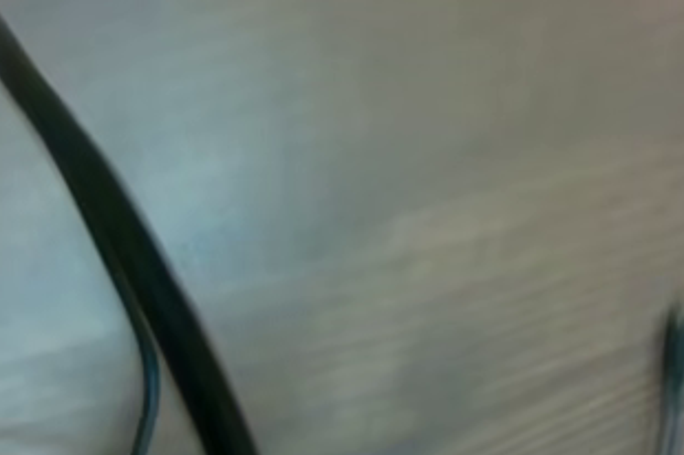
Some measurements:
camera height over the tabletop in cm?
It's 25.0 cm up.
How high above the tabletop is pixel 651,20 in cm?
It's 0.0 cm up.
